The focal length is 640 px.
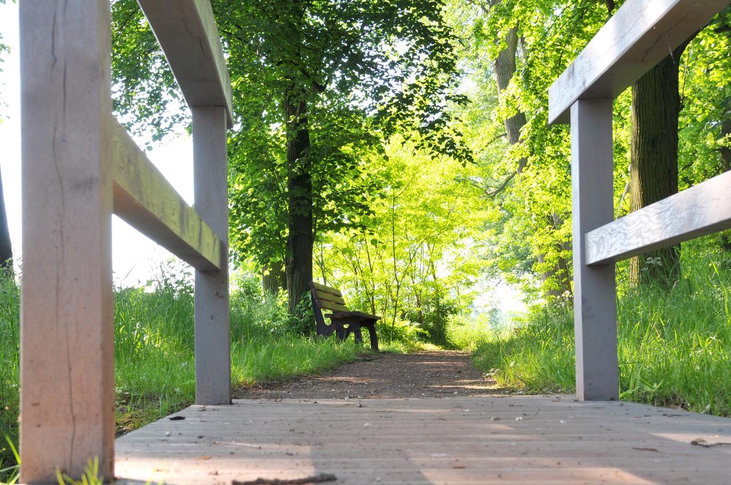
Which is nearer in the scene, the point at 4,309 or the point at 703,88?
the point at 4,309

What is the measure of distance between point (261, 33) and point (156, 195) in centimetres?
725

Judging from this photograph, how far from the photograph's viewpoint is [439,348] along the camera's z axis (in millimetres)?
14312

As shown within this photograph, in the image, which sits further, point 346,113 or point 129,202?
point 346,113

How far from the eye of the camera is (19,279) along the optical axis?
16.3ft

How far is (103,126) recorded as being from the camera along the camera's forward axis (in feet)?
3.74

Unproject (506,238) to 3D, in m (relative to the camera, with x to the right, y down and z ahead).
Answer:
(4.50, -0.14, 20.27)

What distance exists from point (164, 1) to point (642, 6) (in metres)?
1.53

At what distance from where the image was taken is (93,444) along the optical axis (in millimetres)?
1070

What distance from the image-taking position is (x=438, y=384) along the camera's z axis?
5.49 meters

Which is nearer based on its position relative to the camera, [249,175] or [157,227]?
[157,227]

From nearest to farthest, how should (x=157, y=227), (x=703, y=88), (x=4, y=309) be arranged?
(x=157, y=227) < (x=4, y=309) < (x=703, y=88)

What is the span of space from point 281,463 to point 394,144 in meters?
14.8

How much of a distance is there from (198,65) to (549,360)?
275cm

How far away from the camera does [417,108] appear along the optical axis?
1026 centimetres

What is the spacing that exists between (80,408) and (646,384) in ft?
8.61

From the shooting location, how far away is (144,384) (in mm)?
3334

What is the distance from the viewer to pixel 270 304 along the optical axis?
864 cm

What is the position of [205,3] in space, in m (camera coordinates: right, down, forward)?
(-0.57, -0.86, 2.28)

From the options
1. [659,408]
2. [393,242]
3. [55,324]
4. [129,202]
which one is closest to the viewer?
[55,324]

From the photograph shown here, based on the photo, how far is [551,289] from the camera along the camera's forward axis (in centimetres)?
1310

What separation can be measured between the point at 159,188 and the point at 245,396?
255 centimetres

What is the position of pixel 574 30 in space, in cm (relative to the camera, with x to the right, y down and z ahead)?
(320, -326, 978)
